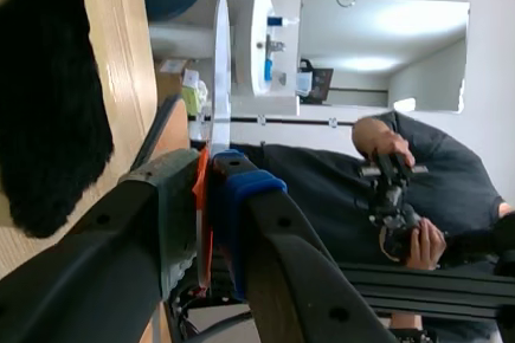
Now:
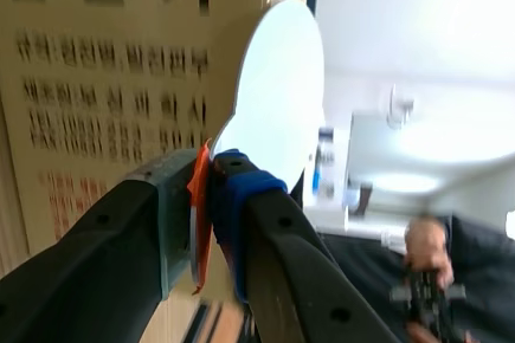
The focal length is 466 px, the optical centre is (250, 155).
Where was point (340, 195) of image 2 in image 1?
[292, 80]
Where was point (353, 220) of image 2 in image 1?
[307, 104]
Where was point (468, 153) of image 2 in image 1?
[418, 28]
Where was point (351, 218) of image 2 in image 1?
[304, 102]
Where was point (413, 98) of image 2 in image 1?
out of view
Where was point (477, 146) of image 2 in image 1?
[427, 20]
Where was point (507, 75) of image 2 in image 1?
out of view
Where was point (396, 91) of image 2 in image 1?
out of view
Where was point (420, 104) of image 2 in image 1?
out of view
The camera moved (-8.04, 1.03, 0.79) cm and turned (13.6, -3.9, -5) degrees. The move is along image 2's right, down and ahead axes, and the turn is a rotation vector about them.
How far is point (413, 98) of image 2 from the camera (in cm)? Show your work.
In image 1: out of view, so can't triangulate
Estimated depth ≈ 285.4 cm
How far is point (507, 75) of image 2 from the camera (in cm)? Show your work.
In image 1: out of view, so can't triangulate
Estimated depth ≈ 256.6 cm
